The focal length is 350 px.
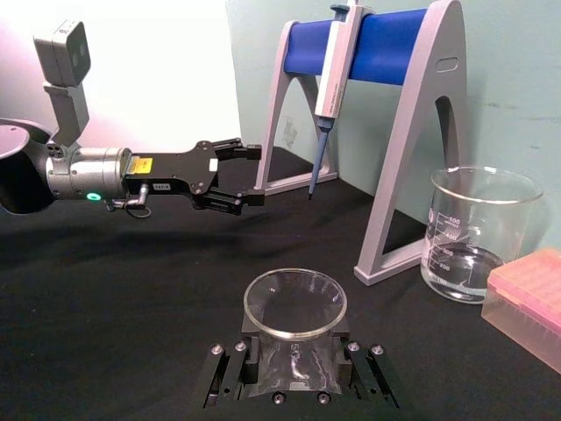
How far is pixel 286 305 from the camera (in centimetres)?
16.8

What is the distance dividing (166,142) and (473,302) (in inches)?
36.75

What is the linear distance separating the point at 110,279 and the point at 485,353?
399 millimetres

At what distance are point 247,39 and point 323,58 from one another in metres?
0.52

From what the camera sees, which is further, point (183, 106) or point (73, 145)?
point (183, 106)

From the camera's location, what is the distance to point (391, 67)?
34.6cm

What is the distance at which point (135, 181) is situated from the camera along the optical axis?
363mm

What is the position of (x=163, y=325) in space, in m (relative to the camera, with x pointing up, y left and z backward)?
(-0.114, 0.114, -0.340)

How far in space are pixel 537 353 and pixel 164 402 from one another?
1.006 ft

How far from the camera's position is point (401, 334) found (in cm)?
31.6

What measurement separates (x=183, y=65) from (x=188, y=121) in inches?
6.21

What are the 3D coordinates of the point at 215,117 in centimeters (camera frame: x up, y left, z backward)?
(28.8, 19.5, -106.1)

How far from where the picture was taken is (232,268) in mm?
417

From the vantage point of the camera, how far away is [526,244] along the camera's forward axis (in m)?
0.37

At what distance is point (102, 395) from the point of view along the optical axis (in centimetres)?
27.4

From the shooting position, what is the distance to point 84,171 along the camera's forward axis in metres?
0.35

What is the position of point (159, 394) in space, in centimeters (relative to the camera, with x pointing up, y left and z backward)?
(-14.6, 9.5, -27.2)

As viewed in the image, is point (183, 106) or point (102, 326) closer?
point (102, 326)

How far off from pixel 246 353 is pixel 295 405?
0.04 meters

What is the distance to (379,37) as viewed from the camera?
1.175ft

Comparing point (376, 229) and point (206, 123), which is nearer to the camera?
point (376, 229)
